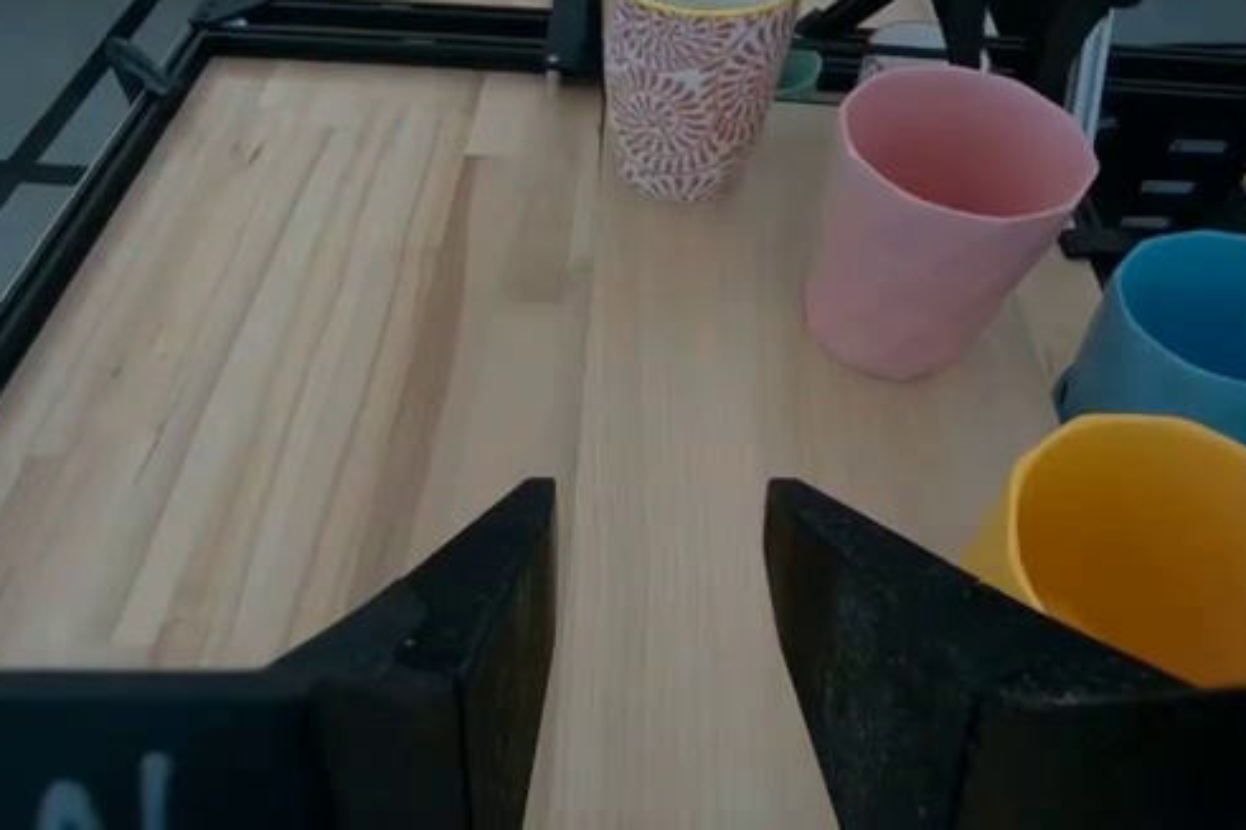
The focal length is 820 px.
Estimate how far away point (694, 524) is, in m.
0.31
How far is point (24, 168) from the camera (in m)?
2.09
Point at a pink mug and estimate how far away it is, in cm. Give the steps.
Pixel: (963, 168)
Endpoints: (834, 353), (1008, 78)
Size in pixels = sqrt((1008 - 834)^2 + (353 - 78)^2) = 325 px
Physical size: about 12.3 cm
Depth = focal length * physical size / size in pixels = 820 * 12.3 / 325 = 31.0 cm
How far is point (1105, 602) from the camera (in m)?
0.25
